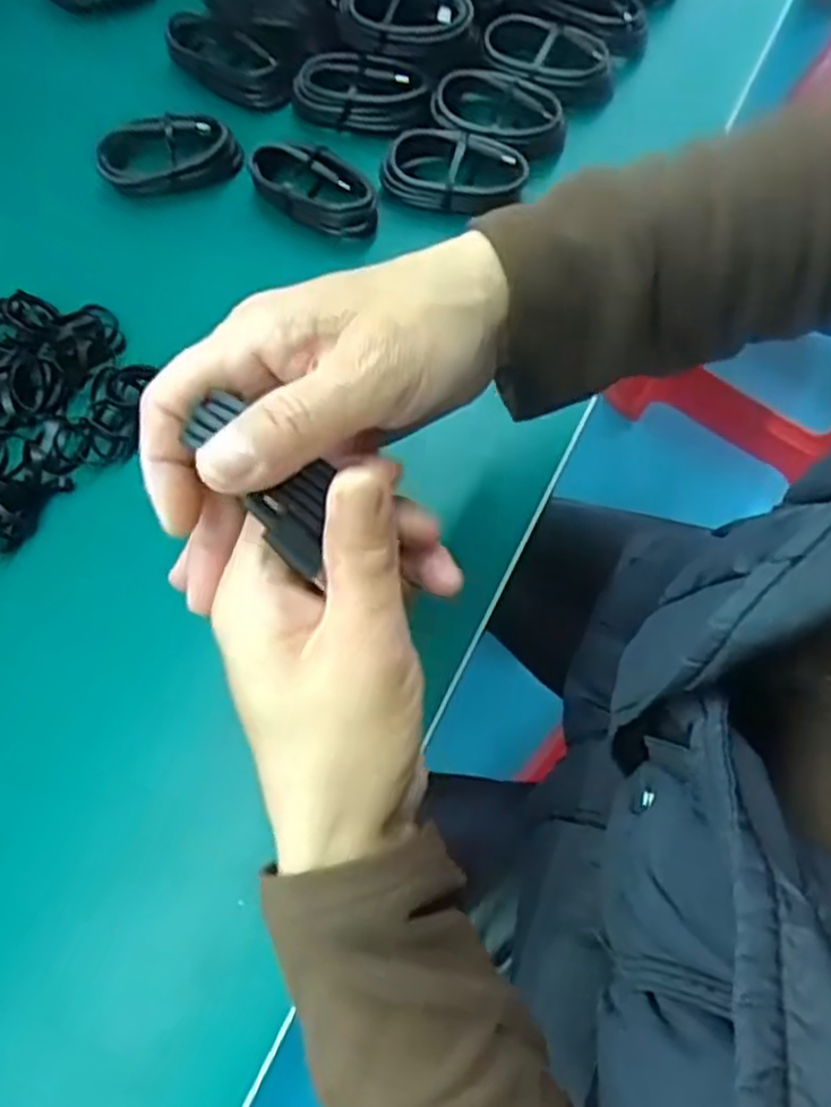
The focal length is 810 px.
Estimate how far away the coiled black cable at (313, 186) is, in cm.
43.0
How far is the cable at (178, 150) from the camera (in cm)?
44.2
